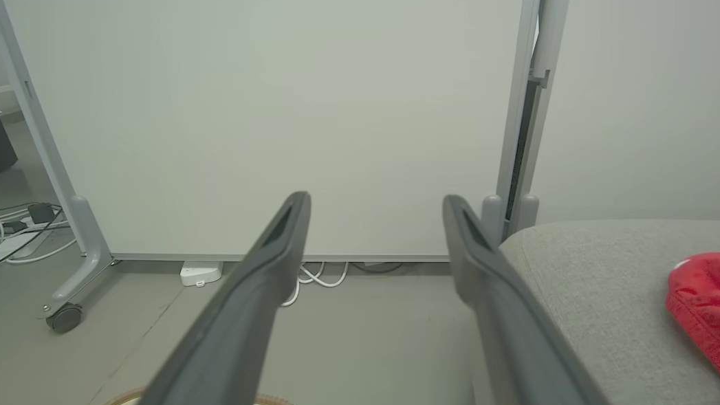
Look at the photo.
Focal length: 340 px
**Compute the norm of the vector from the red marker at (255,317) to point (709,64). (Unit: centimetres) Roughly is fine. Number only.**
not found

